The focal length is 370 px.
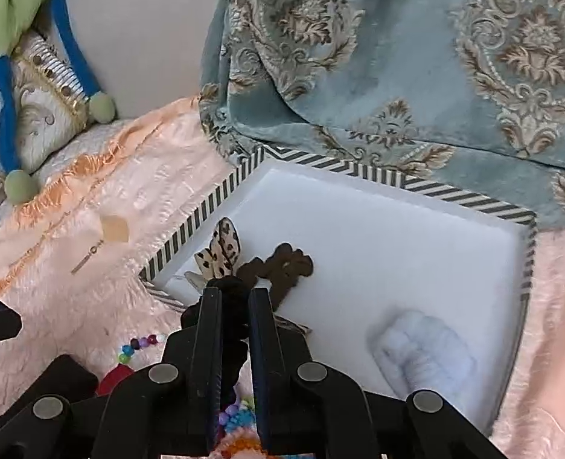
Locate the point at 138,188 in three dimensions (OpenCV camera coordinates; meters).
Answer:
(-0.201, -0.057, 0.493)

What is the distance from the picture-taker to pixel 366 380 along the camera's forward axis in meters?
0.268

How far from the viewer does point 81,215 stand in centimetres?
47.3

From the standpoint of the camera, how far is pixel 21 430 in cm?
5.3

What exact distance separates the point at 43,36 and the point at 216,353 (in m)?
0.965

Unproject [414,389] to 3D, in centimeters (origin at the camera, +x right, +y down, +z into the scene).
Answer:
(9.3, 10.9, 22.8)

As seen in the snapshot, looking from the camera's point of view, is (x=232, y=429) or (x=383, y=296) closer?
(x=232, y=429)

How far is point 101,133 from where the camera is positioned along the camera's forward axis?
722mm

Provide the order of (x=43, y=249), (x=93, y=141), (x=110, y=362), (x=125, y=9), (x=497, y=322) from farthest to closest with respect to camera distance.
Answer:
1. (x=93, y=141)
2. (x=125, y=9)
3. (x=43, y=249)
4. (x=110, y=362)
5. (x=497, y=322)

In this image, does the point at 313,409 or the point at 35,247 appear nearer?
the point at 313,409

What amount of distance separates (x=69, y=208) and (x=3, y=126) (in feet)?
0.949

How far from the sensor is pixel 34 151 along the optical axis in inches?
24.67

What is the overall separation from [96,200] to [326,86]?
0.362 meters

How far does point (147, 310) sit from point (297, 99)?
0.332m

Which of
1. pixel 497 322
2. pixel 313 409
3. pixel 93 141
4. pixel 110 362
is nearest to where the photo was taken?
pixel 313 409

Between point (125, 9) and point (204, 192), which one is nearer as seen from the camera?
point (204, 192)

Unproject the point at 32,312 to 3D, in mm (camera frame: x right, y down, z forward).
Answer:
(-284, 102, 353)

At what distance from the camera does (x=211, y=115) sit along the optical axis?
525 mm

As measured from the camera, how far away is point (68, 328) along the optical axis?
0.303 m

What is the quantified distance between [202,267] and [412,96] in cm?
31.3

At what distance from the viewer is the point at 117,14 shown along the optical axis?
594mm

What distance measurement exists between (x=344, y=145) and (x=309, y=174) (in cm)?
6.8

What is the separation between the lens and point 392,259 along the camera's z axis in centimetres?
34.3
